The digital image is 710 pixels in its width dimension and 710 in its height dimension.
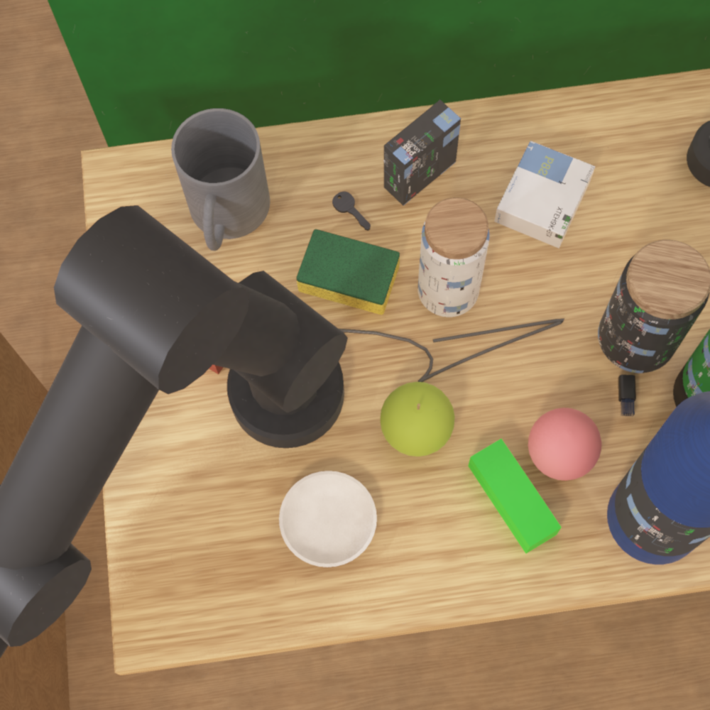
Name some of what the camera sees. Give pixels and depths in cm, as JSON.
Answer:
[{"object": "block", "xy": [513, 495], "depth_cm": 107.4}, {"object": "jar", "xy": [654, 305], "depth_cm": 101.3}]

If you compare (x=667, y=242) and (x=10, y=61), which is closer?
(x=667, y=242)

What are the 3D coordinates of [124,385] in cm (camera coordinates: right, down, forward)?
(-14.9, 1.9, 76.3)

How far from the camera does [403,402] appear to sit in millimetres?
1076

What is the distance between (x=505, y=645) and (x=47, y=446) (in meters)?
1.150

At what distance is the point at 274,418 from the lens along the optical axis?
3.614ft

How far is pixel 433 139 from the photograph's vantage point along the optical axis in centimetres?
114.6

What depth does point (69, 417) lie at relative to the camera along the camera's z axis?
783 mm

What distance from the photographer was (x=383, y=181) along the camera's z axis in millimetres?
1228

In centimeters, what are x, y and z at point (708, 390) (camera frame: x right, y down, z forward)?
(31.3, 3.1, 104.9)

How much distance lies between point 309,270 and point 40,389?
2.784 ft

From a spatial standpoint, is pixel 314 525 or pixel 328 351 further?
pixel 314 525

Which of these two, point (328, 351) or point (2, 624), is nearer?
point (2, 624)

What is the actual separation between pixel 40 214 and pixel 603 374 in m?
1.248

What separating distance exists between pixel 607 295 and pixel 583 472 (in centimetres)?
20.1

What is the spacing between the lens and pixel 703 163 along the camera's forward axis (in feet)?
3.908

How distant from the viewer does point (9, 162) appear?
211.2 cm

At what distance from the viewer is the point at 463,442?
1.126 meters
